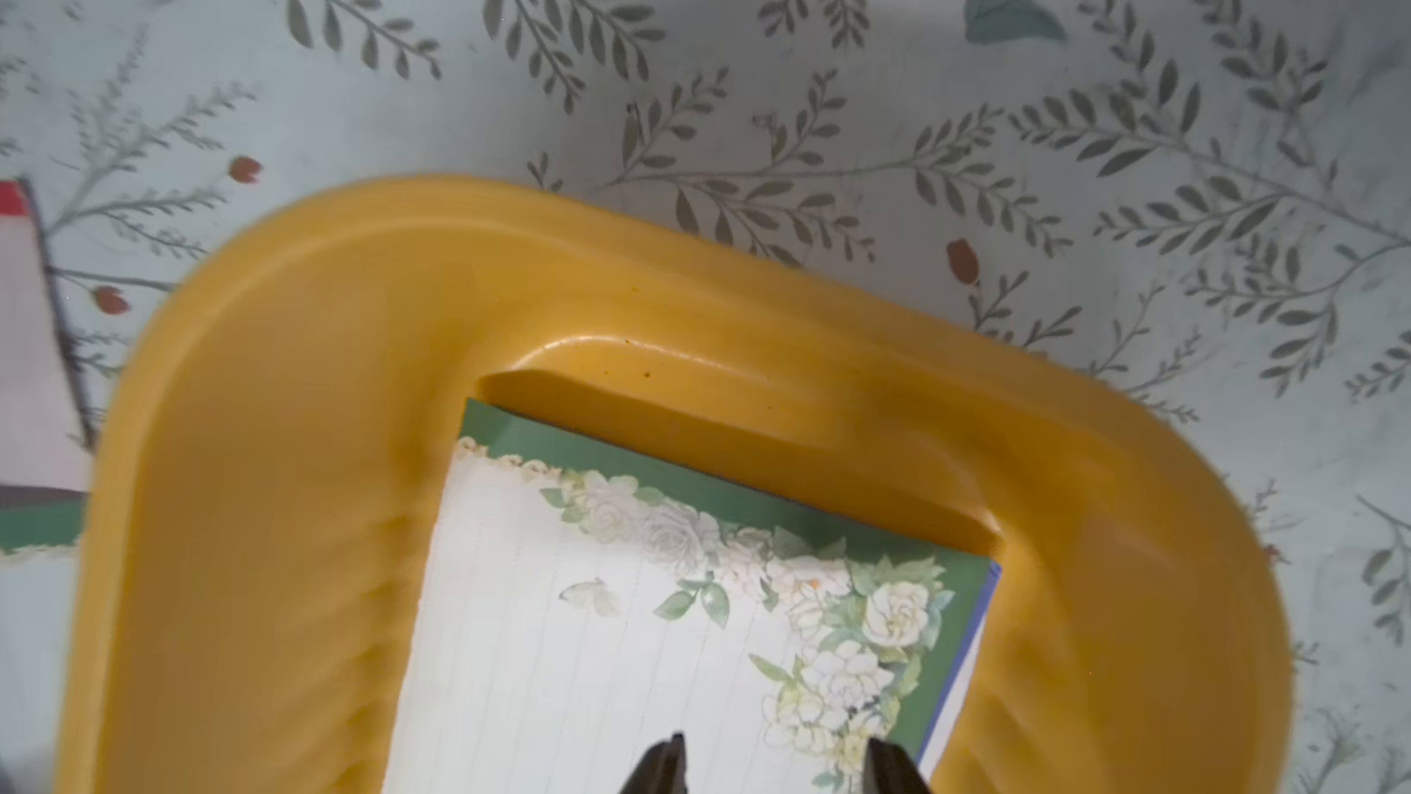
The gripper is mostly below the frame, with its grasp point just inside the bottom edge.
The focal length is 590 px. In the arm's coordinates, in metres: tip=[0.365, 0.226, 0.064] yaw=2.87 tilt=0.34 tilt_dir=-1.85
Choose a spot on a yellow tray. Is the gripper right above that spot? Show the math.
Yellow tray: pixel (395, 300)
Going straight down, the gripper lands at: (787, 655)
Error right in the picture ≈ -0.063 m
Error up in the picture ≈ 0.071 m
Picture right, in the arm's axes = (cos(yaw), sin(yaw)) = (cos(2.87), sin(2.87)) = (-0.963, 0.268)
Picture up, in the arm's axes = (-sin(yaw), cos(yaw)) = (-0.268, -0.963)
Move = error right · picture right + error up · picture up = -0.063 · (-0.963, 0.268) + 0.071 · (-0.268, -0.963) = (0.042, -0.085) m
Target = tip + move = (0.365, 0.226) + (0.042, -0.085) = (0.407, 0.141) m
Distance to move = √(0.042² + (-0.085)²) = 0.095 m
Lined up (within 0.02 m)? 0.095 ≥ 0.02, so no
